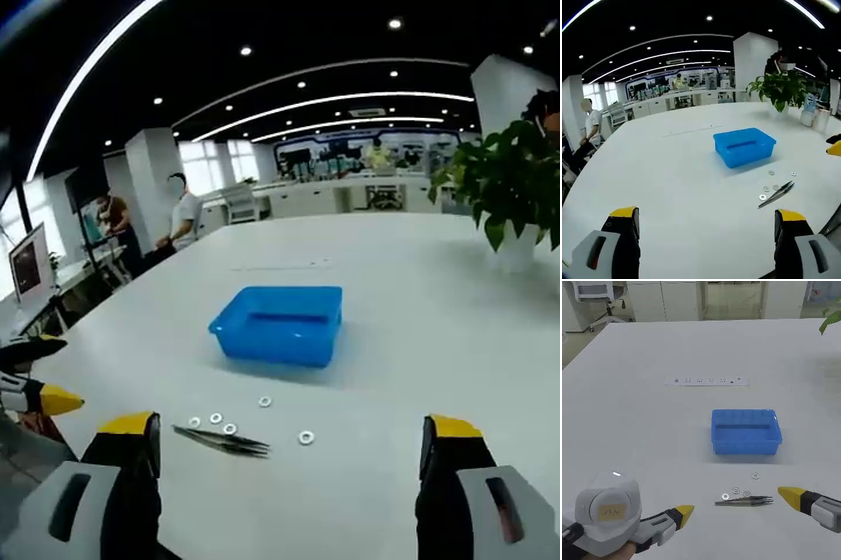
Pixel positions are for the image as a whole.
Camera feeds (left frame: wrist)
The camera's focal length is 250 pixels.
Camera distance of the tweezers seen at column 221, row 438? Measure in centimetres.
Looks like 21.9 centimetres.

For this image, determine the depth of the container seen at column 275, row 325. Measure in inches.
Roughly 15.4 inches.

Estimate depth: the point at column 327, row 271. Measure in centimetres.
I'd say 54.2 centimetres.

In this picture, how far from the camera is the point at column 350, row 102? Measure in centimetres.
That's 387.1 centimetres.

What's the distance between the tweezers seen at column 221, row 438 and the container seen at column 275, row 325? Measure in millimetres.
My estimate is 205 millimetres.

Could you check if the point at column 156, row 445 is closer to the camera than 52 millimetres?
no

